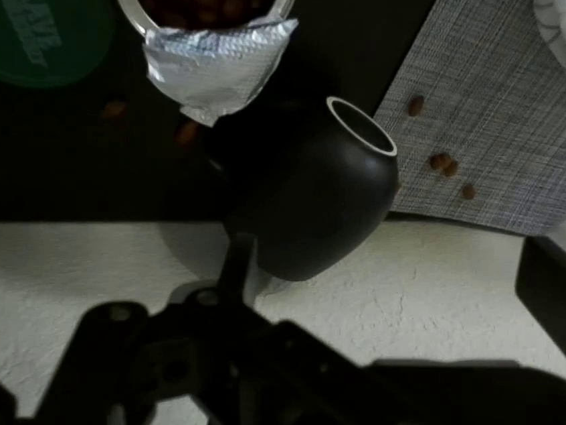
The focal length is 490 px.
need width of the peeled foil lid seen at (211, 67)
(in cm) No need to be exact.
Answer:
About 4 centimetres.
Camera-to-peeled foil lid seen at (211, 67) range? (in cm) No need to be exact.
Answer:
About 23 centimetres.
Work out how long the peeled foil lid seen at (211, 67) is. (in cm) No need to be exact.
Answer:
About 6 centimetres.
